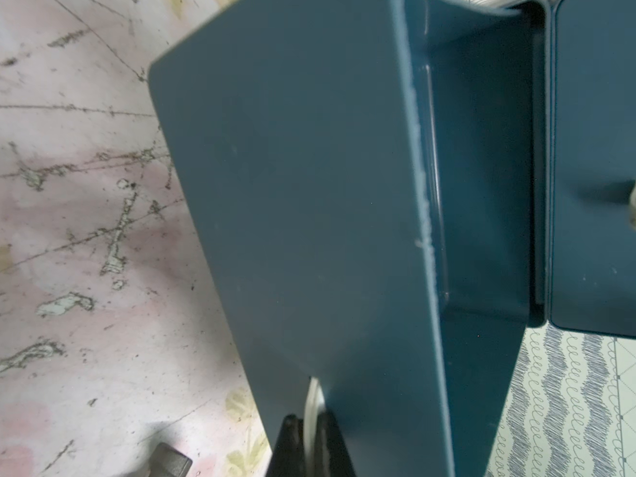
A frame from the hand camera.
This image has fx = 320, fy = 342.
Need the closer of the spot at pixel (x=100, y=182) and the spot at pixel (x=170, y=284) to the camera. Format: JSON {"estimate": "spot at pixel (x=100, y=182)"}
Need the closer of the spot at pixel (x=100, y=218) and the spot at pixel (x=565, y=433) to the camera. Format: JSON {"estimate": "spot at pixel (x=100, y=218)"}
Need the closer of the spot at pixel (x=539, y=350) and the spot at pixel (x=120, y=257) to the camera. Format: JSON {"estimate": "spot at pixel (x=120, y=257)"}
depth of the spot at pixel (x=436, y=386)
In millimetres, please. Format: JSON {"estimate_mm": 62}
